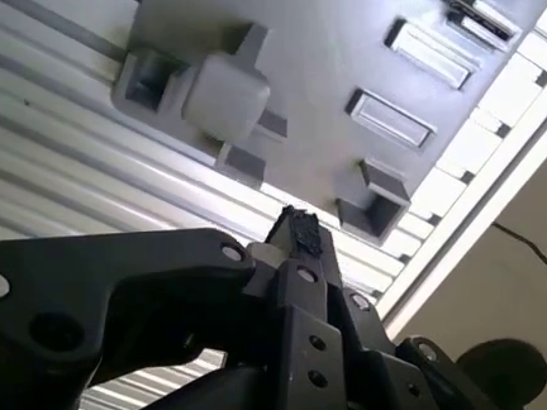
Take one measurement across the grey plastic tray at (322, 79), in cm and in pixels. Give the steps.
Actual size ≈ 22.9 cm
Edge pixels: (114, 99), (479, 99)
Size in the image = 479 - 114 = 365 px
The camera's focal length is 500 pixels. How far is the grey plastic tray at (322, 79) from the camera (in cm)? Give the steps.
Depth = focal length × actual size / size in the image = 500 × 22.9 / 365 = 31.4 cm
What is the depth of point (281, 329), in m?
0.093
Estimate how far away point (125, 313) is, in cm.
8.9
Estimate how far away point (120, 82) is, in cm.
28.6
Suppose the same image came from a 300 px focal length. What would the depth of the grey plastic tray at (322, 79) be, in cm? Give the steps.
Depth = focal length × actual size / size in the image = 300 × 22.9 / 365 = 18.8 cm
